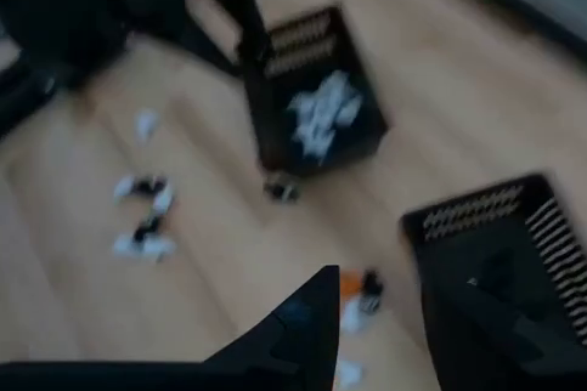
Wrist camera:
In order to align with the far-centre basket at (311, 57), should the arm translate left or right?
left

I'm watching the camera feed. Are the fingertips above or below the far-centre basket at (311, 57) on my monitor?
below

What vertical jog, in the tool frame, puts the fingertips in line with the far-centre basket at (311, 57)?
0.060 m up

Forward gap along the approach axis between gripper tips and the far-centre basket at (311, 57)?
0.353 m

